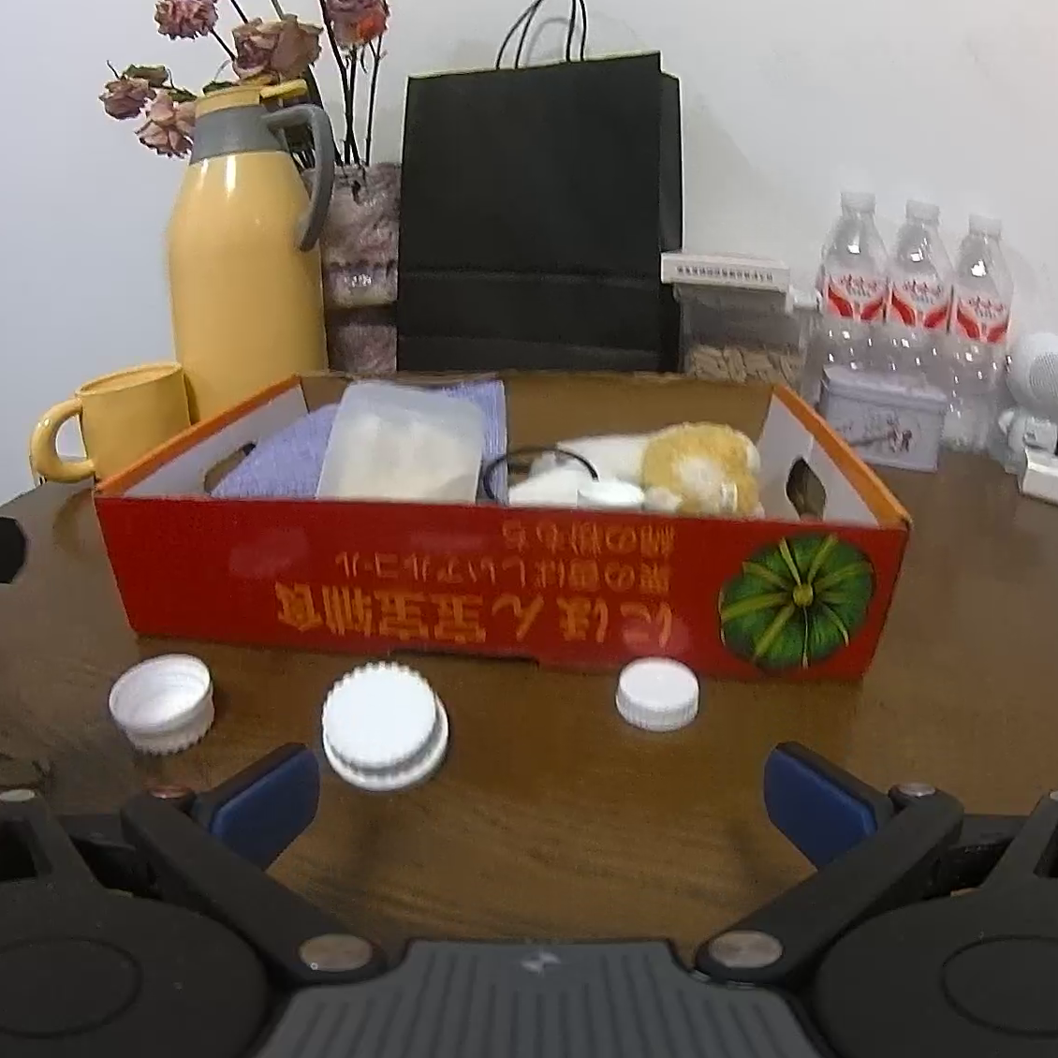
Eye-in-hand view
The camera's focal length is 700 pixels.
Question: Taking min over x of the image's centre point and the purple felt cloth at (283, 468), which would be picked, the object or the centre?
Answer: the object

Question: If you swept your gaze across the photo from one side edge to the other, which edge, right or left, should you start from to reach the purple felt cloth at (283, 468) as early as possible?
Answer: left

